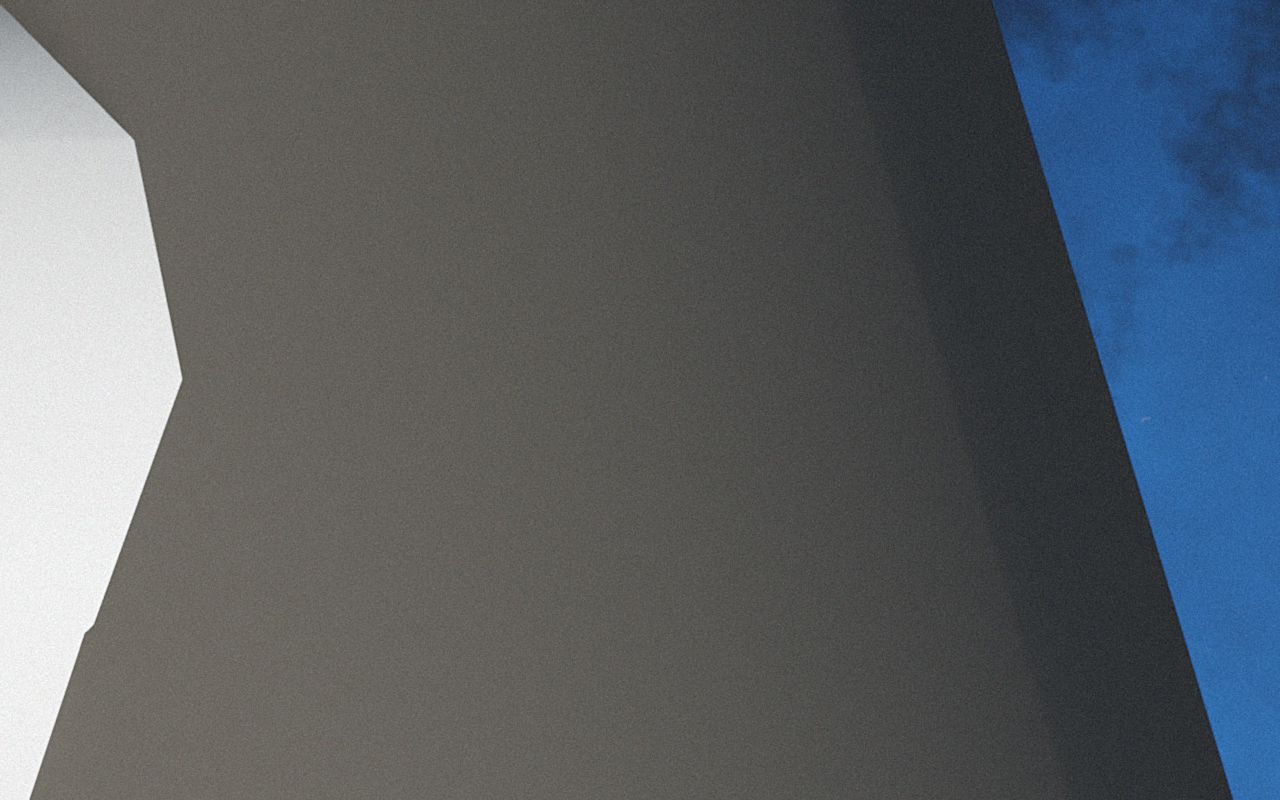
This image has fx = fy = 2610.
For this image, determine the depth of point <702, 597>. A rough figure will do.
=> 18 cm
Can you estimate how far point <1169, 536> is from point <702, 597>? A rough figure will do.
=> 45 cm
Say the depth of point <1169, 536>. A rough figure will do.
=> 62 cm
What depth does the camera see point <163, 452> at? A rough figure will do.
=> 19 cm
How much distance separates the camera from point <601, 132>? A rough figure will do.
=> 19 cm
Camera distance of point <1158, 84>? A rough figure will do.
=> 64 cm
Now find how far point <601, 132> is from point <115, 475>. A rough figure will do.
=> 4 cm
